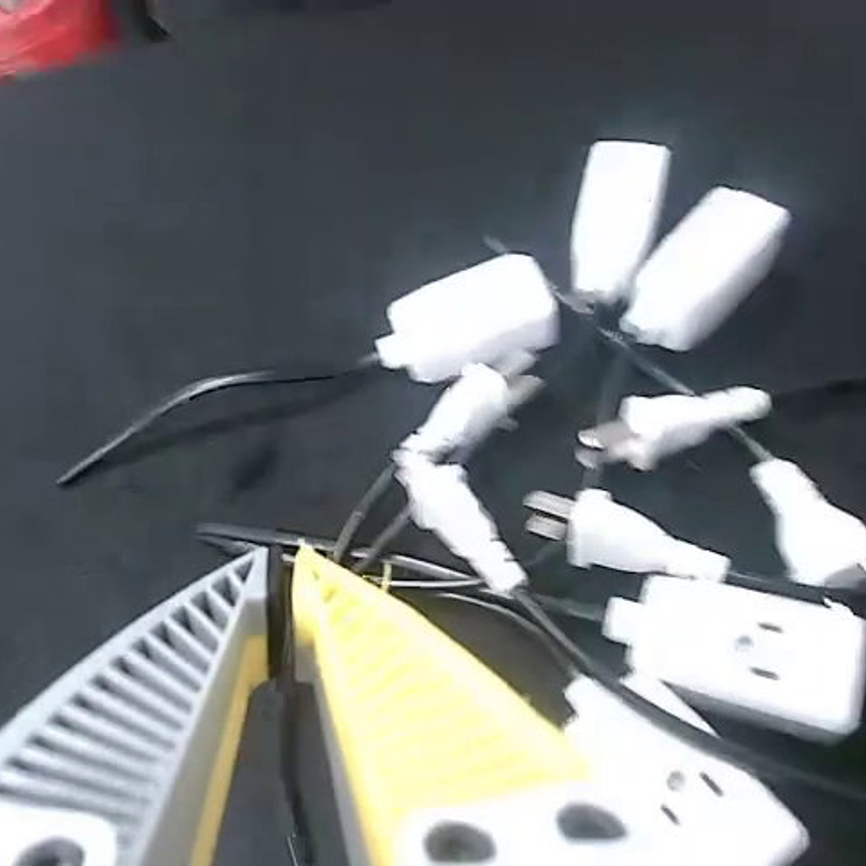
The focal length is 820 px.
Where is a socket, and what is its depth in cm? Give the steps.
Location: (738, 654)
Edges: (724, 715), (746, 591)
Apparent size = √((746 - 724)² + (715 - 591)²) = 126 px
Real size ≈ 3.0 cm
Depth = focal length · real size / apparent size = 820 · 3.0 / 126 = 19.5 cm
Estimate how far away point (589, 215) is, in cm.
25.8
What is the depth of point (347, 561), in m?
0.245
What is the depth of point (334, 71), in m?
0.327
